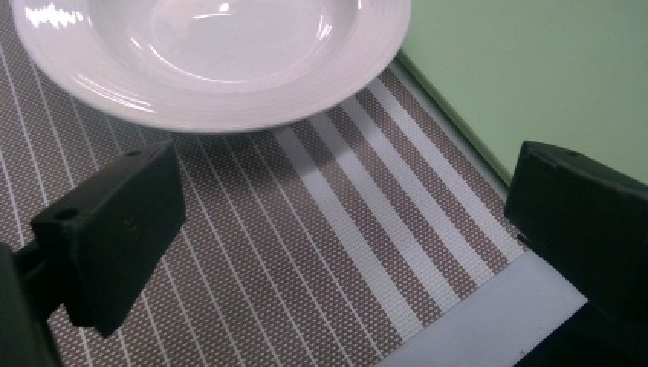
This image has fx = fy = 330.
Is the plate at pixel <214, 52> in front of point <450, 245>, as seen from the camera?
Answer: nope
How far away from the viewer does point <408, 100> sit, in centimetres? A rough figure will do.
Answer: 20 cm
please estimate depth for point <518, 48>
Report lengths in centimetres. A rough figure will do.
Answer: 23 cm
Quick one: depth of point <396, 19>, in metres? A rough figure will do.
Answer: 0.19 m
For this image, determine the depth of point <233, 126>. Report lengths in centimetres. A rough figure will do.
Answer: 14 cm
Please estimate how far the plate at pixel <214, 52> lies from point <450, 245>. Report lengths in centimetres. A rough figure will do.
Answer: 17 cm
